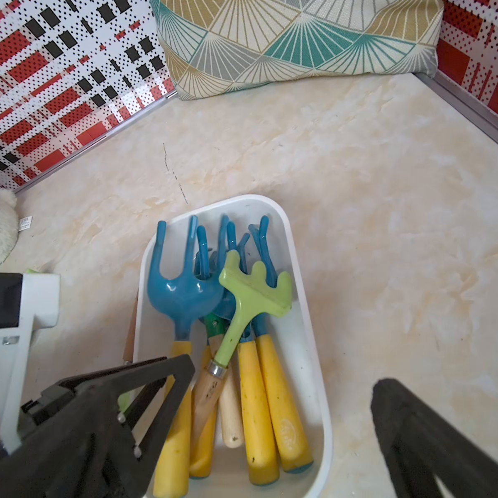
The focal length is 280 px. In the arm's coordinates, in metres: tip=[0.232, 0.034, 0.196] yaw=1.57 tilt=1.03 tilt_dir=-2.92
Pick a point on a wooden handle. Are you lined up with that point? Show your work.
Wooden handle: at (288, 428)
Where the gripper would land if lowered straight down: (313, 413)
Offset right in the picture: about -0.019 m
Offset up in the picture: about -0.010 m
Picture right, in the arm's axes = (cos(yaw), sin(yaw)) = (cos(1.57), sin(1.57)) = (0.001, 1.000)
Picture up, in the arm's axes = (-sin(yaw), cos(yaw)) = (-1.000, 0.001)
Move = offset right * picture right + offset up * picture up = -0.019 * (0.001, 1.000) + (-0.010) * (-1.000, 0.001) = (0.010, -0.019) m
Goal = tip + move = (0.232, 0.034) + (0.010, -0.019) = (0.242, 0.015) m
Length of the move = sqrt(0.010^2 + (-0.019)^2) = 0.021 m
Lined up (within 0.02 m)? 0.021 >= 0.02, so no
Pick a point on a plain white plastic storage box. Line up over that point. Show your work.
Plain white plastic storage box: at (244, 213)
Where the gripper would land if lowered straight down: (313, 413)
Offset right in the picture: about -0.046 m
Offset up in the picture: about 0.177 m
Picture right, in the arm's axes = (cos(yaw), sin(yaw)) = (cos(1.57), sin(1.57)) = (0.001, 1.000)
Picture up, in the arm's axes = (-sin(yaw), cos(yaw)) = (-1.000, 0.001)
Move = offset right * picture right + offset up * picture up = -0.046 * (0.001, 1.000) + 0.177 * (-1.000, 0.001) = (-0.177, -0.046) m
Goal = tip + move = (0.232, 0.034) + (-0.177, -0.046) = (0.055, -0.012) m
Length of the move = sqrt((-0.177)^2 + (-0.046)^2) = 0.183 m
Lined up to begin with (within 0.02 m)? 0.183 >= 0.02, so no
